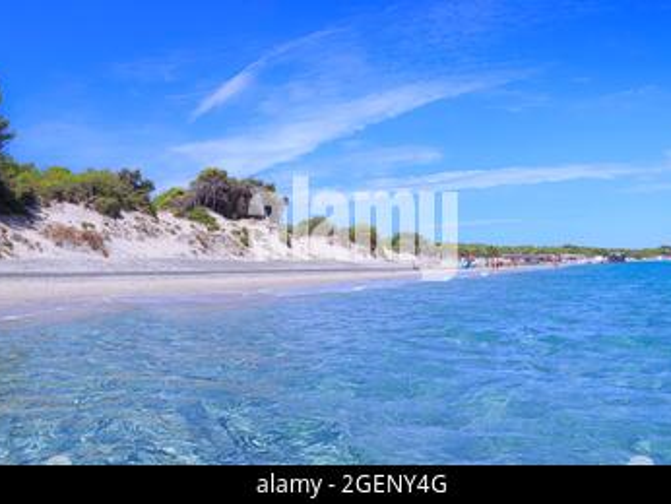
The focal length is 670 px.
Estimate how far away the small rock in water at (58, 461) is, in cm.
569.3
